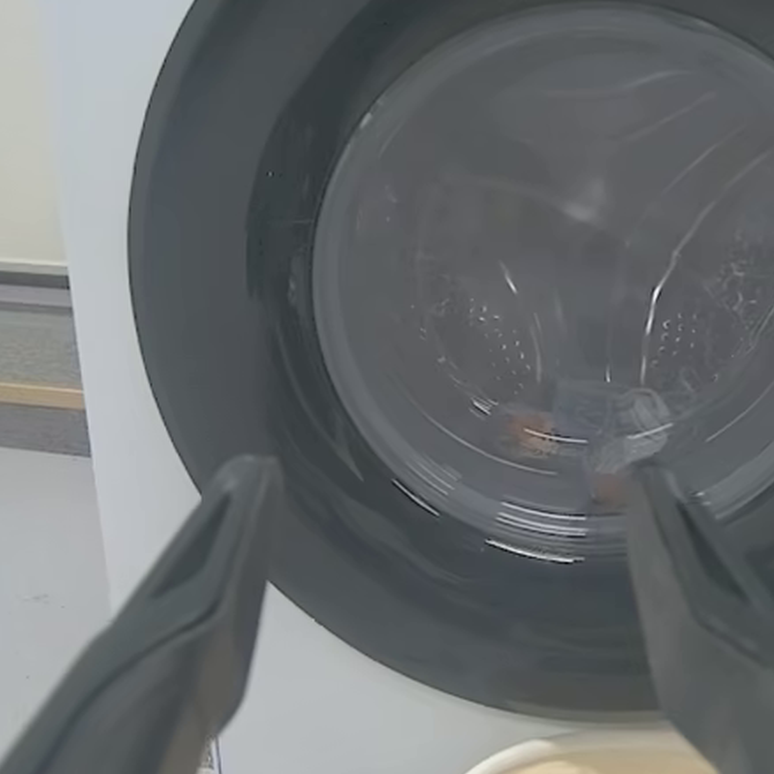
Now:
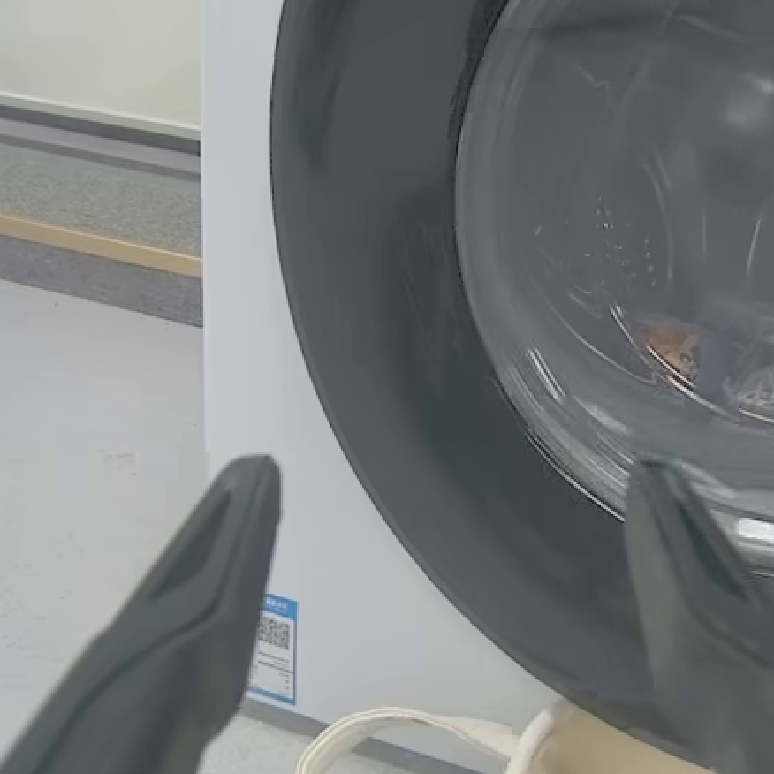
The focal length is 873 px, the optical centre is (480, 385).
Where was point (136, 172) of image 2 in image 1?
[29, 314]
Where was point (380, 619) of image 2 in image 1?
[299, 724]
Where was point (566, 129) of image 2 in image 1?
[405, 256]
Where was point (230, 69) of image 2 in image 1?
[97, 235]
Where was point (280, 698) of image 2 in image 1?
out of view
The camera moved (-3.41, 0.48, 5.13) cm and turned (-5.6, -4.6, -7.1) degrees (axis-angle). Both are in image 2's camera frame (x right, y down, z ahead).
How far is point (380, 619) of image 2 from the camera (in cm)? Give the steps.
Match in image 1: (299, 724)
Lens distortion: small
Without the rotation = (299, 724) rotated by (5.6, 4.6, 7.1) degrees = (342, 606)
Shift in x = 342 - 380 = -38 px
Pixels from centre = 342 - 480 = -138 px
Depth = (focal length · move right - pixels from centre · move ahead) / shift = (873 · (-3.41) - (-138) · 5.13) / (-38) = (-2976.93 - (-707.94)) / (-38) = -2268.99 / (-38) = 59.7 cm
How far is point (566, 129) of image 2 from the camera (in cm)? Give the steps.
Match in image 1: (405, 256)
Lens distortion: small
Without the rotation = (405, 256) rotated by (5.6, 4.6, 7.1) degrees = (496, 164)
Shift in x = 496 - 566 = -70 px
Pixels from centre = 496 - 480 = 16 px
Depth = (focal length · move right - pixels from centre · move ahead) / shift = (873 · (-3.41) - 16 · 5.13) / (-70) = (-2976.93 - 82.08) / (-70) = -3059.01 / (-70) = 43.7 cm
